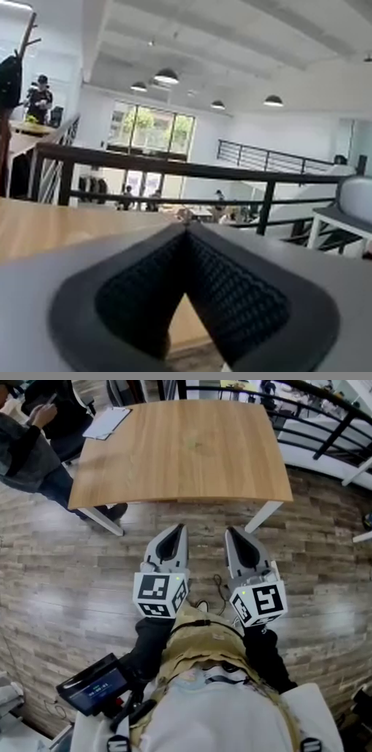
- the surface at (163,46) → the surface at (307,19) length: 3.38 m.
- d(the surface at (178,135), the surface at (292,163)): 3.27 m.
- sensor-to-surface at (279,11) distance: 3.23 m.
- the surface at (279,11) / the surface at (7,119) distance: 4.35 m.
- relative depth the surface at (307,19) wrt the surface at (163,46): -1.64 m.
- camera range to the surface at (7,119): 1.10 m.
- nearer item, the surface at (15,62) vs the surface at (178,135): The surface at (15,62).
